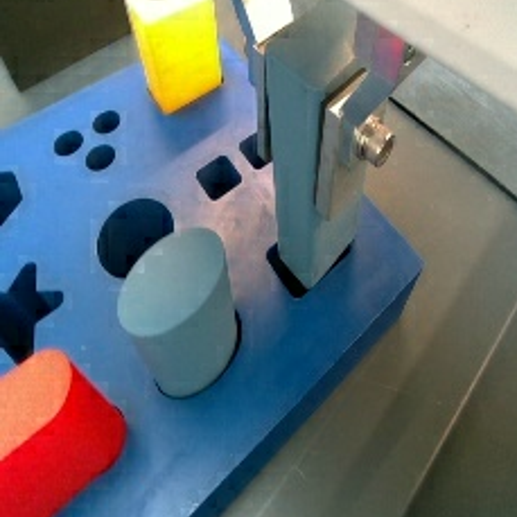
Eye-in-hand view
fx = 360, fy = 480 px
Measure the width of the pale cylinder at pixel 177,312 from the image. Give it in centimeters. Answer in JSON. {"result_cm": 4.6}
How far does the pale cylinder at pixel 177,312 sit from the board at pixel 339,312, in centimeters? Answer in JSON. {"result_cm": 8.9}
